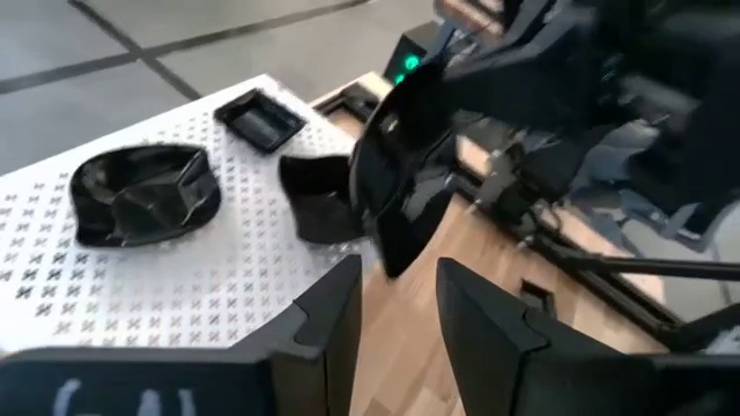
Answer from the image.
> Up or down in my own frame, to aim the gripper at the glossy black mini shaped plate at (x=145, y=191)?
Go down.
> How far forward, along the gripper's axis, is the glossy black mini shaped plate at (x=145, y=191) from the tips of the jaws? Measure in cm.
About 15.2cm, forward only.
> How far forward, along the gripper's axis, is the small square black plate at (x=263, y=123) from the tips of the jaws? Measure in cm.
About 26.6cm, forward only.
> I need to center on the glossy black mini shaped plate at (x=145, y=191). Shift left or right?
Left.
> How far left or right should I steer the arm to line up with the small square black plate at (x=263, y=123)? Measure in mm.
Estimate: 116mm to the left.
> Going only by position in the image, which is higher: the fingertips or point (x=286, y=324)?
The fingertips are higher in the image.
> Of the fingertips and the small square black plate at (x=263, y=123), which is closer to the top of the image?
The small square black plate at (x=263, y=123) is closer to the top edge than the fingertips.
